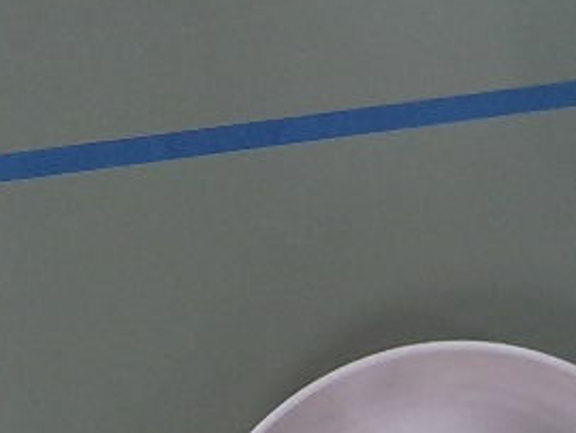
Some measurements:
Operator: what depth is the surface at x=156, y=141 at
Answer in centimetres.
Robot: 36.9 cm
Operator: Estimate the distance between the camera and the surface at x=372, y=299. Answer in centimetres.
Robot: 36.7 cm
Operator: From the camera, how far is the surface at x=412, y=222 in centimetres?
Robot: 37.2 cm
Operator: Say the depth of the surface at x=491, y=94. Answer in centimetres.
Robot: 38.0 cm
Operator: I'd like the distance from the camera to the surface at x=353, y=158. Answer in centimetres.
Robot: 37.3 cm
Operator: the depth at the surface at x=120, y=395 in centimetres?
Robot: 35.7 cm
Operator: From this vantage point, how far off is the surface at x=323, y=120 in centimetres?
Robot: 37.4 cm
